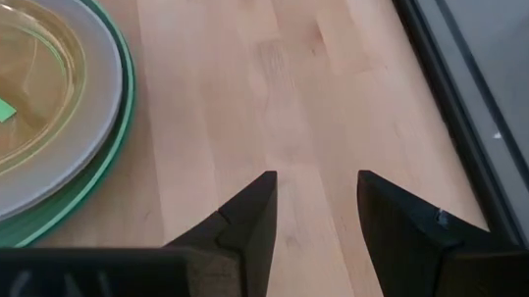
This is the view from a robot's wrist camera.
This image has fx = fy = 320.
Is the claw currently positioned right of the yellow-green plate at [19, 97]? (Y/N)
Y

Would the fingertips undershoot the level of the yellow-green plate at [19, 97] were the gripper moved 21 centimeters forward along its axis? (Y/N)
N

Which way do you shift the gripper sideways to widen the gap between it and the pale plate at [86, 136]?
right

